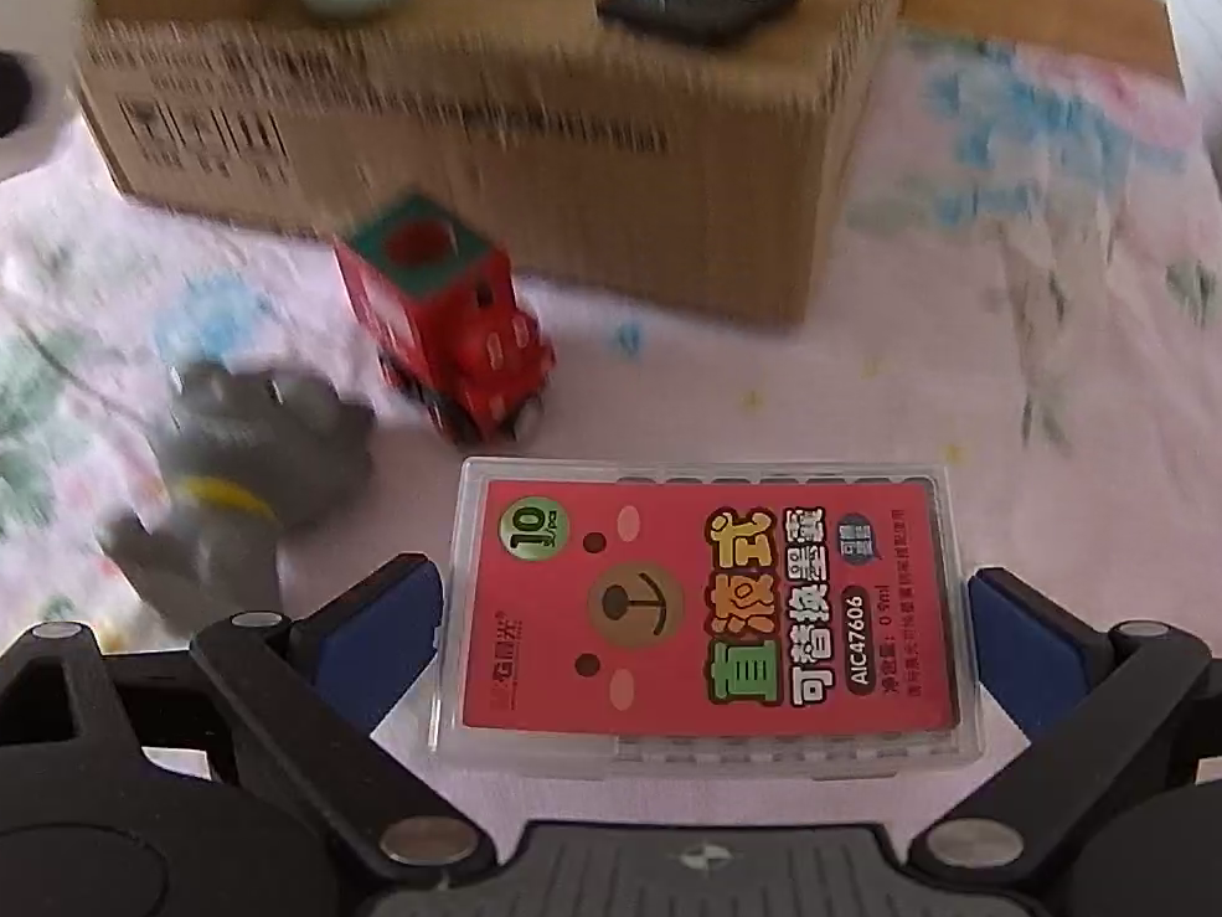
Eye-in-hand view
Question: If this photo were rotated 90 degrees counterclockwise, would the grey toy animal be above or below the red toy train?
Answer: below

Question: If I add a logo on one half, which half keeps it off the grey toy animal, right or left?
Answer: right

